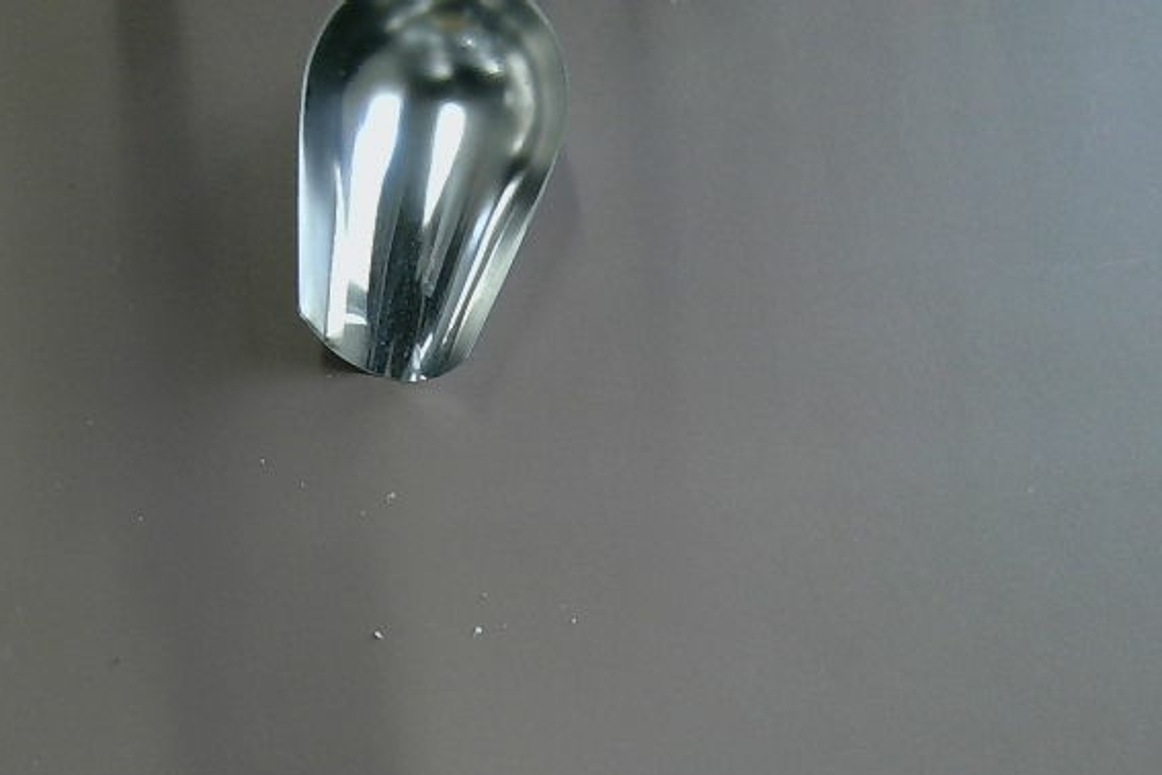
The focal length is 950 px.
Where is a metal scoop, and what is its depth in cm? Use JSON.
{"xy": [435, 97], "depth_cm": 35.8}
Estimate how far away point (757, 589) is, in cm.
37.2
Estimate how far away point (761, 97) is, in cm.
37.9
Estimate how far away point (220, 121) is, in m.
0.387
